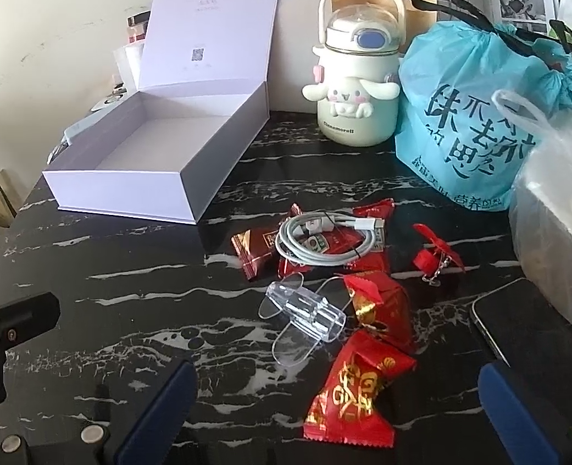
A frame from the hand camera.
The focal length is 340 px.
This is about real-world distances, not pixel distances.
As the crow flies, the spot at (x=224, y=165) to the spot at (x=428, y=161) is 21.1 centimetres.
The distance from the camera to the spot at (x=461, y=425) is 16.5 centimetres.
The spot at (x=526, y=361) has a depth from the camera of 17.8 centimetres.
The range from the camera to the spot at (x=198, y=340) is 23.0 centimetres.
The actual distance between the spot at (x=526, y=361) and the spot at (x=278, y=70) is close to 44.3 centimetres.
The distance from the camera to the spot at (x=278, y=70) is 43.2 centimetres.
Along the camera's viewing axis, the spot at (x=428, y=161) is 30.3 centimetres out.
The spot at (x=224, y=165) has a depth from the camera of 35.8 centimetres.
